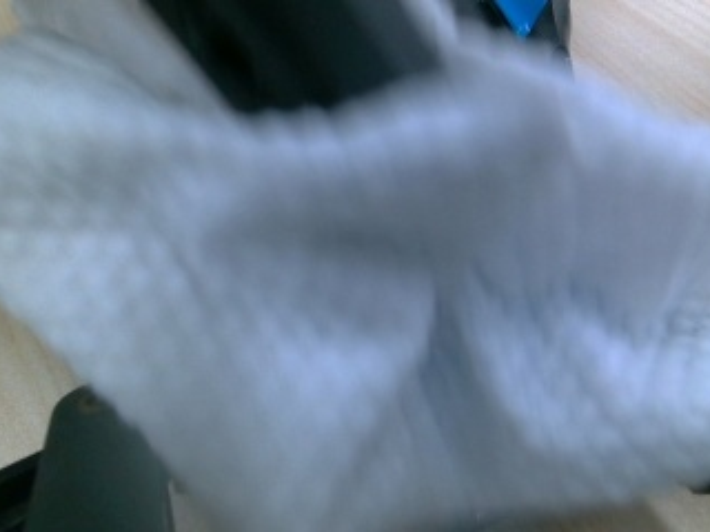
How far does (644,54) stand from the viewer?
14.9 cm

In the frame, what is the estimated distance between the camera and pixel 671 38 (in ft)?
0.499

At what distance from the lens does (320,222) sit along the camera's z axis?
0.066m

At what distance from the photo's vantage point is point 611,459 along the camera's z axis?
0.172 feet

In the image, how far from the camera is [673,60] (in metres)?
0.147

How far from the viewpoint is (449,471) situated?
0.190 ft

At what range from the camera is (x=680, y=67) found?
0.145m

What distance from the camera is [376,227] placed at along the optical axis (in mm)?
66
